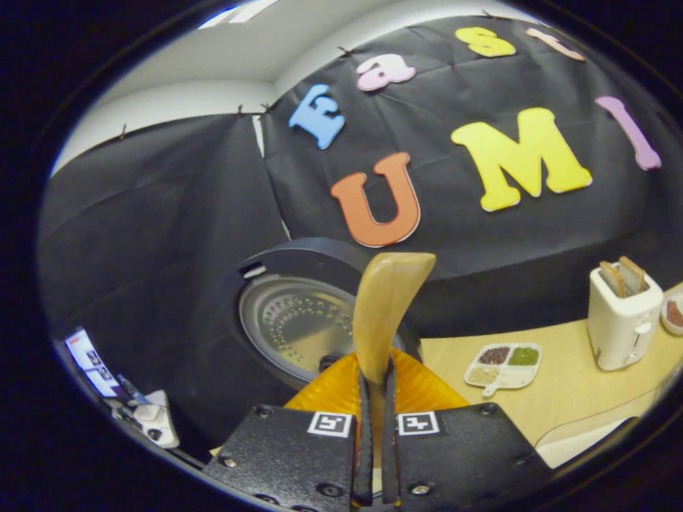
> How much more depth does the spot at [304, 316] have than the spot at [321, 409]? Give it in inches. Digits only.
4.7
> What depth does the camera see the spot at [211, 199] at? Give it in inches. Digits only.
30.5
> How far does the spot at [329, 317] lie from the point of view of this shot? Give it in inches. Digits only.
7.2
> Estimate the distance that separates the spot at [305, 139] and the spot at [329, 317]. Give it in inches. Digits only.
34.3
> Tell me how far into the scene the spot at [306, 136] sits, measured from the camera. Give it in inches. Digits only.
31.6
> What depth does the camera see the spot at [314, 179] at? Give it in inches. Digits only.
31.9
> Camera-to-spot at [305, 139] range? Give it in inches. Digits only.
31.8
